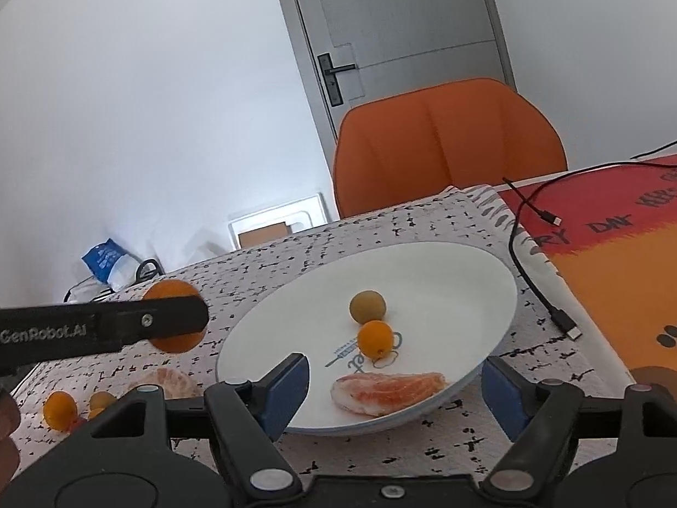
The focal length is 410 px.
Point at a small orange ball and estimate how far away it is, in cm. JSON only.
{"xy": [376, 336], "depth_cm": 26.1}
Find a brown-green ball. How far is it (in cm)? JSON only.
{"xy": [367, 306], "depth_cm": 30.2}
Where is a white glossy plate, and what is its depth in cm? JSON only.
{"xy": [450, 296], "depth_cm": 29.8}
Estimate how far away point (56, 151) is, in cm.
158.2
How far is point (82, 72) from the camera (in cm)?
144.5
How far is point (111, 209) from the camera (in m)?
1.753
